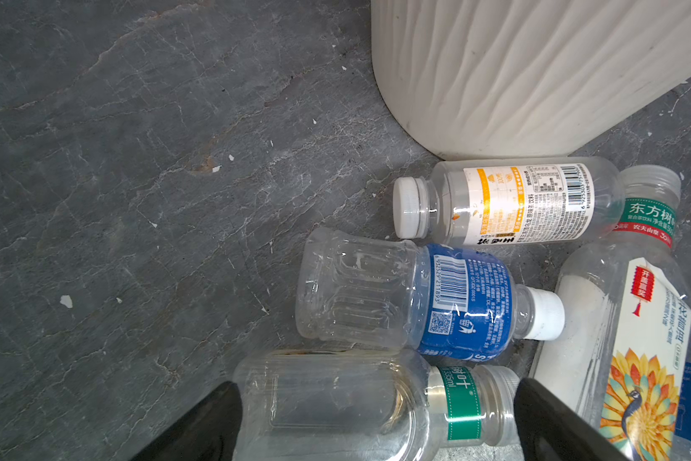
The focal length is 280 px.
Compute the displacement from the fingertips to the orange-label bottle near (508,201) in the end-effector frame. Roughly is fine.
right 3 inches, up 1 inch, forward 4 inches
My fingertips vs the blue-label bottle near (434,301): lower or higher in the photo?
lower
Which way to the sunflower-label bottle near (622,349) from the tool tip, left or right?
right
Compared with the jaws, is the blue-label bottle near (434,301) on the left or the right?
right
